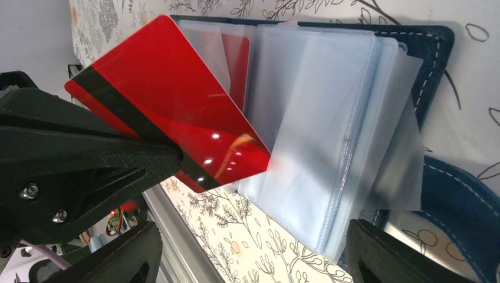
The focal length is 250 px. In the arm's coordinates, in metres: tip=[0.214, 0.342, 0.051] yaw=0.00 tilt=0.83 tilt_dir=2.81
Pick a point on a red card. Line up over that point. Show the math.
Red card: pixel (150, 88)
Spot straight below the gripper: (305, 208)
Error right in the picture ~ -0.037 m
Error up in the picture ~ 0.055 m
Picture right, in the arm's axes = (cos(yaw), sin(yaw)) = (cos(0.00), sin(0.00)) = (1.000, 0.000)
Picture up, in the arm's axes = (-sin(yaw), cos(yaw)) = (0.000, 1.000)
Move = error right * picture right + error up * picture up = -0.037 * (1.000, 0.000) + 0.055 * (0.000, 1.000) = (-0.037, 0.055) m
New position = tip + move = (0.214, 0.342) + (-0.037, 0.055) = (0.177, 0.397) m
Distance to move = sqrt((-0.037)**2 + 0.055**2) = 0.066 m
Lined up before moving (within 0.02 m)? 0.066 >= 0.02, so no
